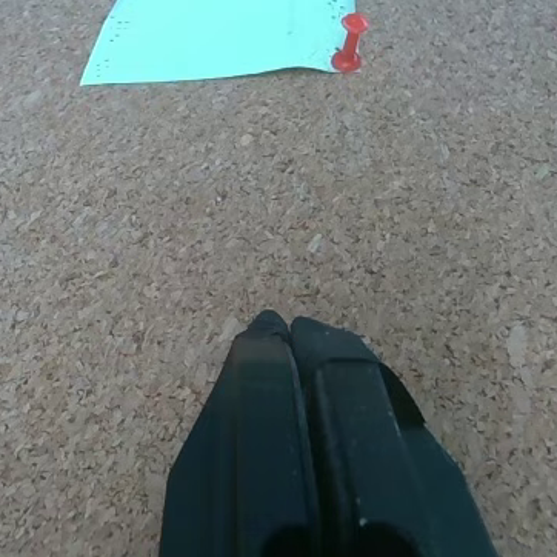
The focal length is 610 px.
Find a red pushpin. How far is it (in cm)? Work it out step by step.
Location: (345, 60)
Edge pixels: (344, 71), (357, 12)
Size in pixels = sqrt((357 - 344)^2 + (71 - 12)^2) = 60 px
Real size: about 1.5 cm
Distance from the camera = focal length * real size / size in pixels = 610 * 1.5 / 60 = 15.2 cm
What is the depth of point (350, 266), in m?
0.115
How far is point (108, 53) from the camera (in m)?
0.171
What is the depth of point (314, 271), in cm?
11.5
